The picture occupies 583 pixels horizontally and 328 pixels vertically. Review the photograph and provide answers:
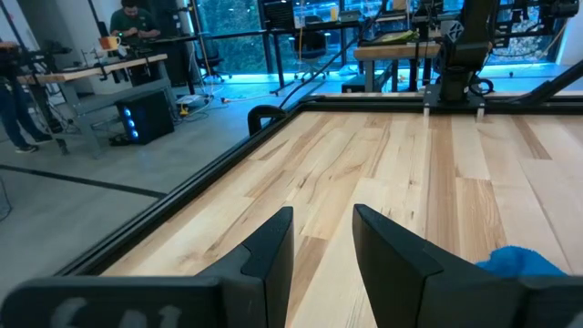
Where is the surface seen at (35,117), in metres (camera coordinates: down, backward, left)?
(-0.546, -3.268, 2.897)

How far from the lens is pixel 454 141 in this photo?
530mm

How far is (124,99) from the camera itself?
2.872 metres

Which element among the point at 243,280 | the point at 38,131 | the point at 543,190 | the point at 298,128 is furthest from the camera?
the point at 38,131

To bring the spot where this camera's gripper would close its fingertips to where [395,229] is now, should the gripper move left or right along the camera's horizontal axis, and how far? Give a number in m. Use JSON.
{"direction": "right", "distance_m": 0.018}

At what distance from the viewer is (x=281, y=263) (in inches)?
2.93

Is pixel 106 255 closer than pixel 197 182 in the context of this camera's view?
Yes

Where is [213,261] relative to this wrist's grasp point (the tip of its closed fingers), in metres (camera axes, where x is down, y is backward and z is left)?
(0.086, -0.218, 0.100)

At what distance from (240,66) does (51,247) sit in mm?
3953

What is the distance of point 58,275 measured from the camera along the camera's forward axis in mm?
307

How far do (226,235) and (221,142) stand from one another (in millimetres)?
2612

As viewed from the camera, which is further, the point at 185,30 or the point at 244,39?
the point at 244,39

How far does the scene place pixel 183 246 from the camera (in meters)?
0.356

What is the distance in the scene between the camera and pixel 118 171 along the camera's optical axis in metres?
2.548

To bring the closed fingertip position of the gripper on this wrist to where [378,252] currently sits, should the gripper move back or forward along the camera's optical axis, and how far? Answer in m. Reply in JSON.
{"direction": "back", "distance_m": 0.030}

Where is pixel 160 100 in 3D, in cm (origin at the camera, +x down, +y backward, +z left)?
(-70.3, -312.3, 142.3)

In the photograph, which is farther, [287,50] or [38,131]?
[287,50]

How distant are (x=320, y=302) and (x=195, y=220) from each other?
215 mm

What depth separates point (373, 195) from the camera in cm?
40.7

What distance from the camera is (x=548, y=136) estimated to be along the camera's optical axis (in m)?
0.509

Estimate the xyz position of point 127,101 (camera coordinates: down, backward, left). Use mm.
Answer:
(-634, -2851, 1622)

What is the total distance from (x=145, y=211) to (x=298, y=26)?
351.6 centimetres

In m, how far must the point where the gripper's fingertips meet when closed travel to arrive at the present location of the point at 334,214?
0.275

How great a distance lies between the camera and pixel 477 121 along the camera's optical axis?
1.969ft

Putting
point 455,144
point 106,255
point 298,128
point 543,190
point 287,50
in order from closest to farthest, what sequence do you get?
point 106,255, point 543,190, point 455,144, point 298,128, point 287,50

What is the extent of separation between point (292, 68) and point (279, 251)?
4865 millimetres

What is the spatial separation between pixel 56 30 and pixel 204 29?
78.25 inches
